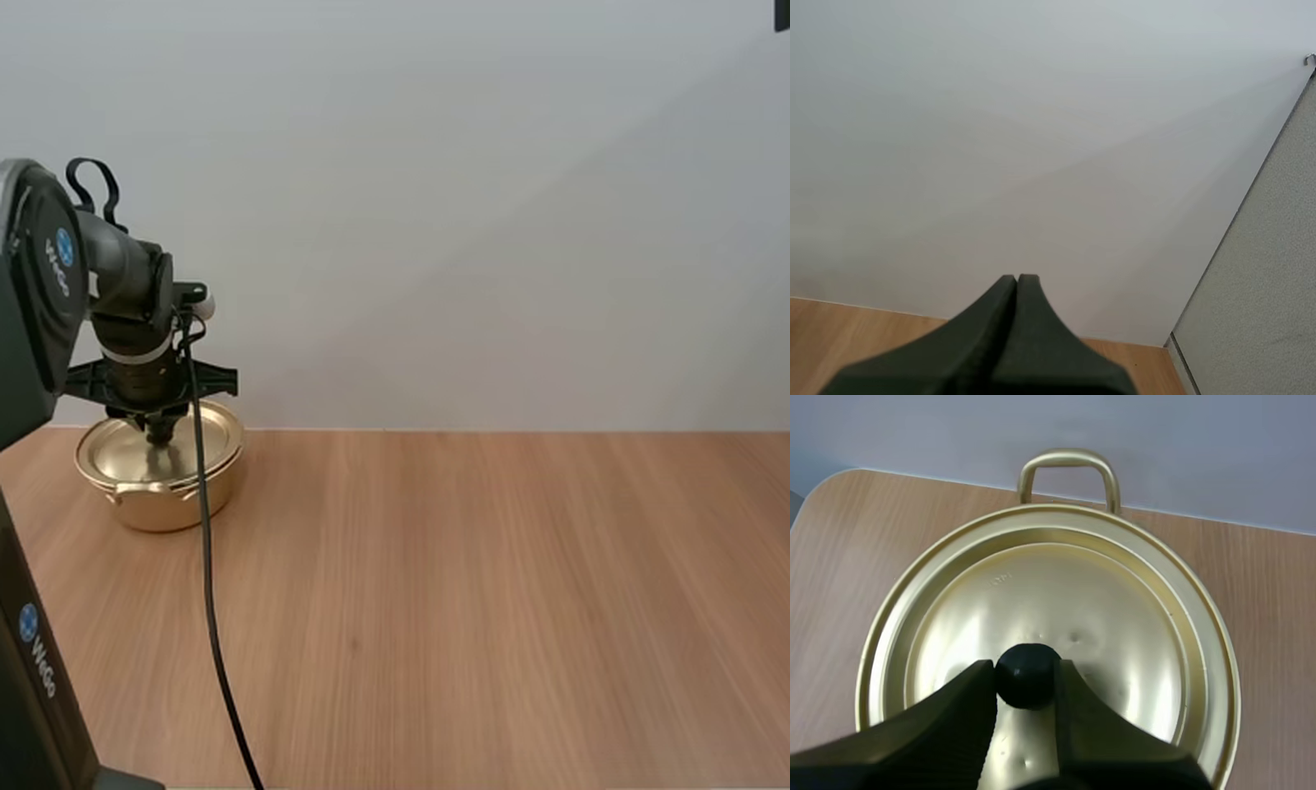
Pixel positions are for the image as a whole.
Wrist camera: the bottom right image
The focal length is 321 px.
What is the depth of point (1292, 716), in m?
0.20
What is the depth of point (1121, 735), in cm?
6.3
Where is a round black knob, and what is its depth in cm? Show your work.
Location: (1027, 674)
Opposite edges: (1019, 707), (1030, 643)
Size in the image = sqrt((1030 - 1019)^2 + (707 - 643)^2) = 65 px
Physical size ≈ 2.5 cm
Distance from the camera = focal length * physical size / size in the image = 321 * 2.5 / 65 = 12.3 cm
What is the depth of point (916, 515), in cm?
26.2
